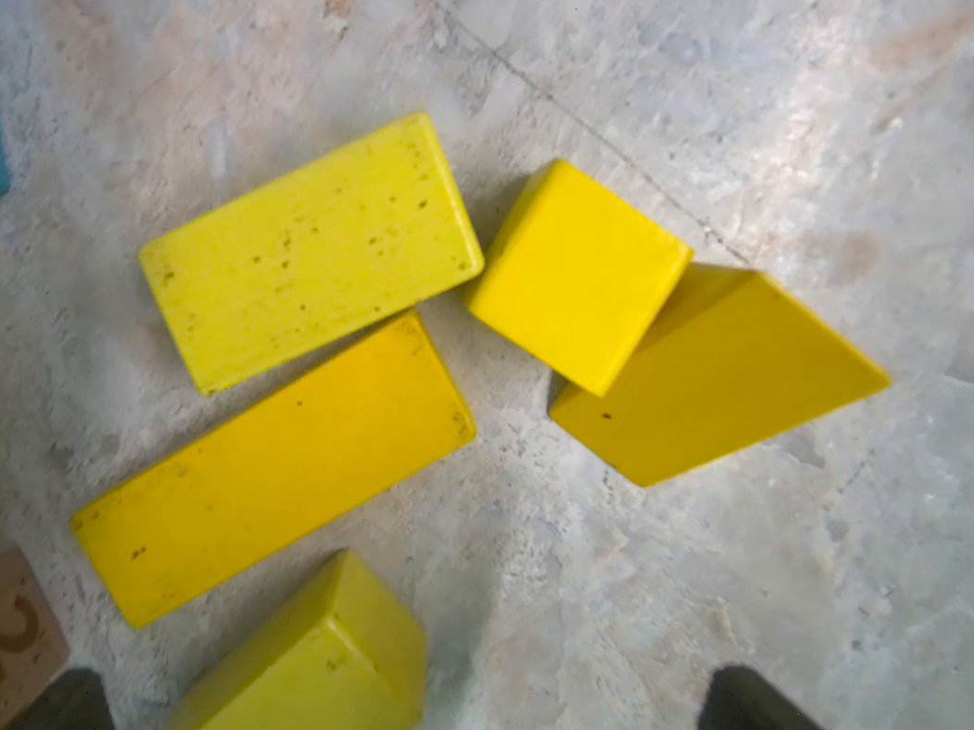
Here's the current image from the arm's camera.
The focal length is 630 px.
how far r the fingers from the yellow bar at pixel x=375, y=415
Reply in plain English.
Distance is 2.0 inches.
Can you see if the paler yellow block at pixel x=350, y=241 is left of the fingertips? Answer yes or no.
yes
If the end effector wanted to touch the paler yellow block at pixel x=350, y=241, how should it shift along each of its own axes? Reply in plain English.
Shift 0.4 inches left, 2.0 inches up and 1.8 inches forward.
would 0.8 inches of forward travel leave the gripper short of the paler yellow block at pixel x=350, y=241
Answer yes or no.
yes
